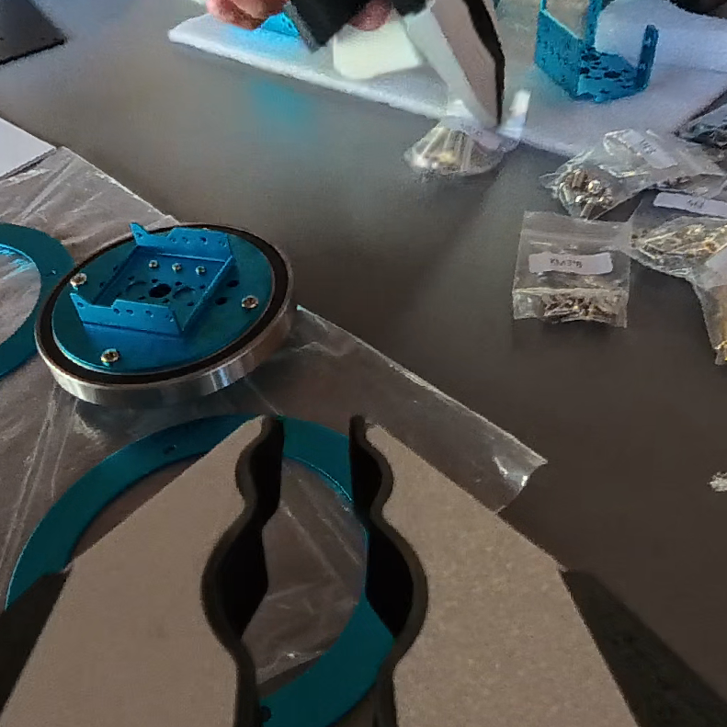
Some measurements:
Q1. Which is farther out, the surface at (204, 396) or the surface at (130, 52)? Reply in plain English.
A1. The surface at (130, 52) is the more distant one.

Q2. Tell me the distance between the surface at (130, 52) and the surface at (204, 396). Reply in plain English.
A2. About 0.322 m.

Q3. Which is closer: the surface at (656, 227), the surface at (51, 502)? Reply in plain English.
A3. The closer one is the surface at (51, 502).

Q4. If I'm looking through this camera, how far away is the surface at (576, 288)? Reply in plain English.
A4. Depth: 0.282 m.

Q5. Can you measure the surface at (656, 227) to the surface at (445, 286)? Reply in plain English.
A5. Straight line: 0.081 m.

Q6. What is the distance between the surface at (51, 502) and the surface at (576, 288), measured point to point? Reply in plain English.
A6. Somewhere around 0.197 m.

